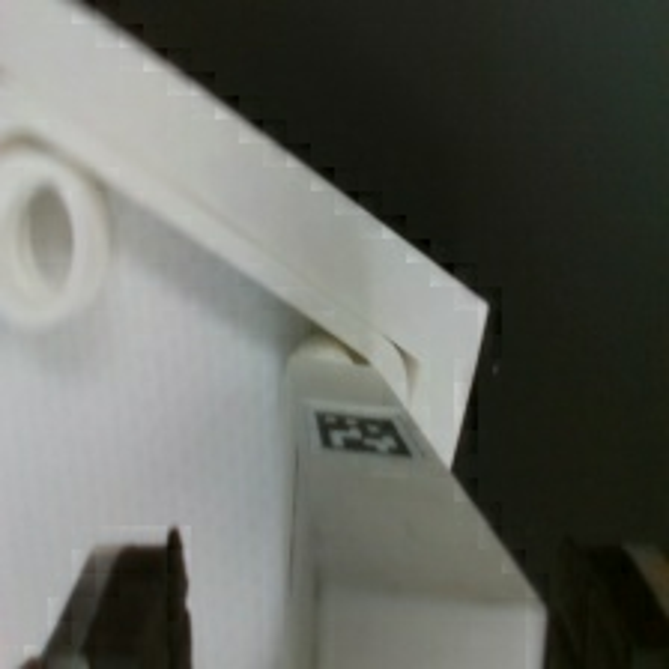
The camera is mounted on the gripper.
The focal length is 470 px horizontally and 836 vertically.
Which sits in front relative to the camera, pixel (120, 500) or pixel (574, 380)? pixel (120, 500)
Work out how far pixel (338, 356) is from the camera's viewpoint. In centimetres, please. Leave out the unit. 16.8
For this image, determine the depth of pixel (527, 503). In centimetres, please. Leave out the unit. 21.4
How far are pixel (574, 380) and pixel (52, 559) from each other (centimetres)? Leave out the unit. 22.1
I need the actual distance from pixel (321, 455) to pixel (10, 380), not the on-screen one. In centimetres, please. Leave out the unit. 14.2
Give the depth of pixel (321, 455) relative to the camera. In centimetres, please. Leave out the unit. 9.3
